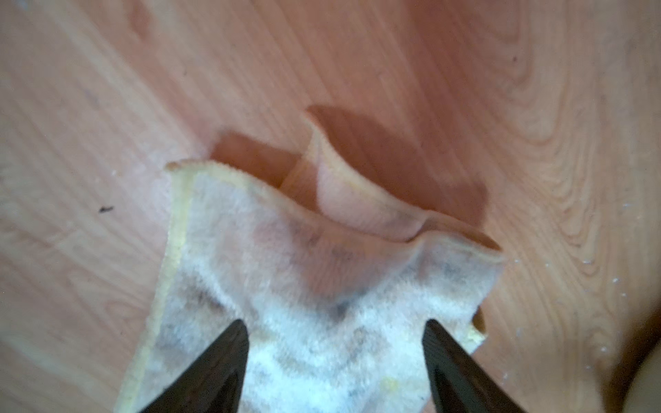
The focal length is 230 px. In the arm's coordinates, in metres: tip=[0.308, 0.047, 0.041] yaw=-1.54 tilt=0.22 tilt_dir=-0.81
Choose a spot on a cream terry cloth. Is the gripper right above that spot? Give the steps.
Cream terry cloth: pixel (320, 260)
Where the gripper would land: (328, 297)
Offset right in the image: about -0.003 m
Offset up in the image: about 0.018 m
Image right, in the arm's axes = (cos(yaw), sin(yaw)) = (cos(-1.54), sin(-1.54)) = (0.031, -1.000)
Image up, in the arm's axes = (-sin(yaw), cos(yaw)) = (1.000, 0.031)
Move = offset right * image right + offset up * image up = -0.003 * (0.031, -1.000) + 0.018 * (1.000, 0.031) = (0.018, 0.004) m
Target = tip + move = (0.308, 0.047) + (0.018, 0.004) = (0.326, 0.051) m
Length of the move = sqrt(0.018^2 + 0.004^2) = 0.018 m
Lined up (within 0.02 m)? 0.018 < 0.02, so yes
